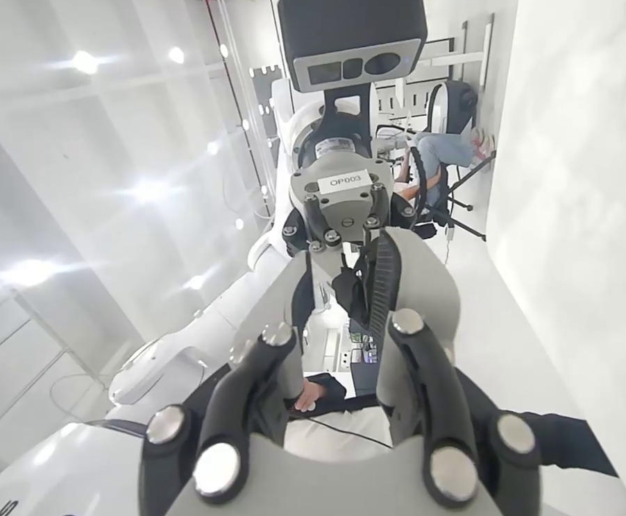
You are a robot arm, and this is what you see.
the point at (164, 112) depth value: 5.04 meters
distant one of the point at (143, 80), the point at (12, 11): The point at (143, 80)
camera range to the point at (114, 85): 4.43 meters
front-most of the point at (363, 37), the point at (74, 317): The point at (363, 37)
